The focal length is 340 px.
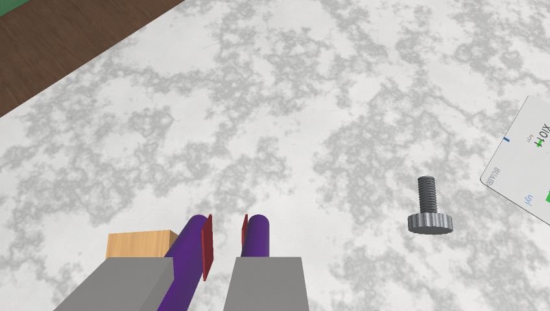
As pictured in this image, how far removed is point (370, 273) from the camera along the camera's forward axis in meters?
0.20

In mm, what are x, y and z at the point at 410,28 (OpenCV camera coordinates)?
(110, -104, 274)

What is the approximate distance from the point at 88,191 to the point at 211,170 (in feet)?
0.27

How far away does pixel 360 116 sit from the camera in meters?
0.24

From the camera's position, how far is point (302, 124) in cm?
23.9

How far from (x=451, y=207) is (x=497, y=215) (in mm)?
28

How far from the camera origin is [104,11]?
1492mm

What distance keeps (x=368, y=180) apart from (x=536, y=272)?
109mm

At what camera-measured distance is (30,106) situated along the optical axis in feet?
0.81

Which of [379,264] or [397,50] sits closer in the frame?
[379,264]

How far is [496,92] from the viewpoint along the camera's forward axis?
249mm

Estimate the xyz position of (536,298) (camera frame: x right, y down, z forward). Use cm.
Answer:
(15.0, 8.2, 19.4)

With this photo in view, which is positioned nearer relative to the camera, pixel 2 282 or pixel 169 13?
pixel 2 282

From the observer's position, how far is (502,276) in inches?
7.81

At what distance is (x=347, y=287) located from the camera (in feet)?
0.65

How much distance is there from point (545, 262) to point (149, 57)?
11.92 inches

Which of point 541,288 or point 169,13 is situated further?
point 169,13
